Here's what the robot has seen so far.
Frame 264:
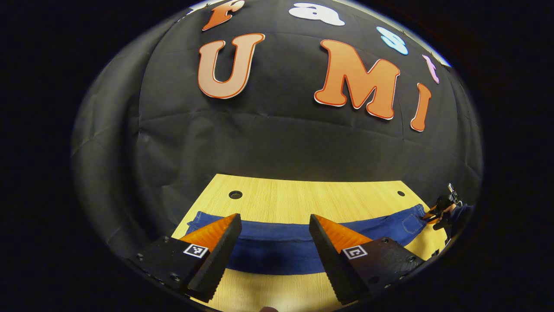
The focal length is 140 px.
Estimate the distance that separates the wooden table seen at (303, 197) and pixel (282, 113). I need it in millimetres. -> 397 millimetres
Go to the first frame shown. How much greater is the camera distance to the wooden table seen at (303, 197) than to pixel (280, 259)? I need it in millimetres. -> 294 millimetres
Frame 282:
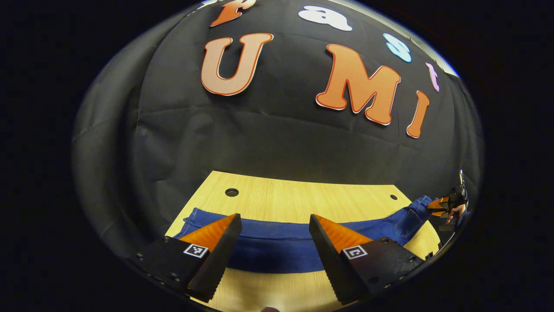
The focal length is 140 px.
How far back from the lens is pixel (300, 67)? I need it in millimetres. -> 377 millimetres
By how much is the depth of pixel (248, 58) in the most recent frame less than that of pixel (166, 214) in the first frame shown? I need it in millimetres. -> 224 millimetres
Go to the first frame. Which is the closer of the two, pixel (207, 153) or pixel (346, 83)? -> Pixel (346, 83)
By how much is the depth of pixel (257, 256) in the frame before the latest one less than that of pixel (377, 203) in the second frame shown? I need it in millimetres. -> 267 millimetres
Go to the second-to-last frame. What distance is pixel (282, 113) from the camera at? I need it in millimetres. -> 470 millimetres
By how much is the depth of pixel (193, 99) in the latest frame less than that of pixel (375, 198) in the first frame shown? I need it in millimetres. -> 108 millimetres
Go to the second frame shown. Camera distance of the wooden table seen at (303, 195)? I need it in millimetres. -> 597 millimetres
